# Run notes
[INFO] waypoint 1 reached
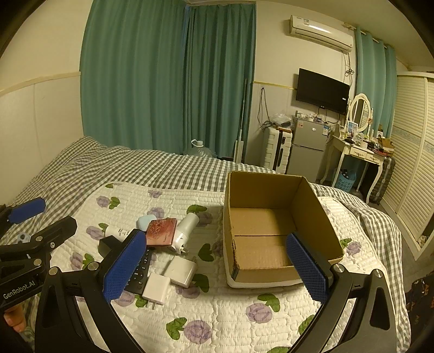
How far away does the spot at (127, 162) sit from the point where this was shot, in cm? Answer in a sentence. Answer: Its depth is about 55.2 centimeters.
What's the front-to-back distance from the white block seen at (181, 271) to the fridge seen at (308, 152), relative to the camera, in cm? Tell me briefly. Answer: by 134.1 centimeters
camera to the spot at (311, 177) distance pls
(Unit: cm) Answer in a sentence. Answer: I'd estimate 172.9 centimeters.
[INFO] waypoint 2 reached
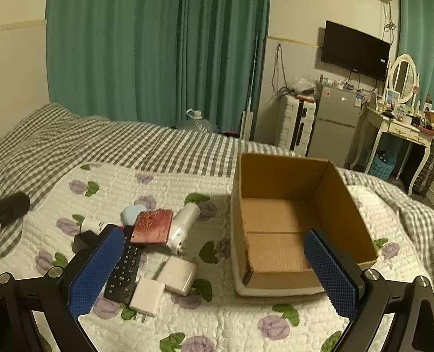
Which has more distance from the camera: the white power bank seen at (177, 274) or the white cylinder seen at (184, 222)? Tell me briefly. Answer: The white cylinder, by depth.
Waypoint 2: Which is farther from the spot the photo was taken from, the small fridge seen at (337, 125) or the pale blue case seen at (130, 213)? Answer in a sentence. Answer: The small fridge is further away.
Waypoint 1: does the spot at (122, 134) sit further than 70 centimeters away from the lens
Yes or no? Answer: Yes
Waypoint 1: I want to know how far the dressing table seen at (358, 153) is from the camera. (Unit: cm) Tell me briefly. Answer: Close to 132.5 centimeters.
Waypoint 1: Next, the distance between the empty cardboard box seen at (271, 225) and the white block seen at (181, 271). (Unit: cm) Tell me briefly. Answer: Around 22.2 centimeters.
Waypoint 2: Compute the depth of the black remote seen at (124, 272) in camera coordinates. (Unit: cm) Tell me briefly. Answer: Roughly 27.6 centimeters from the viewpoint.
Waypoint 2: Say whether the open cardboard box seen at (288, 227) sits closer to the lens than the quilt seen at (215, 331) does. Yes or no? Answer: No
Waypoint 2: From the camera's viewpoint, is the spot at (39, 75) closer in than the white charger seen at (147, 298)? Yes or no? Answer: No
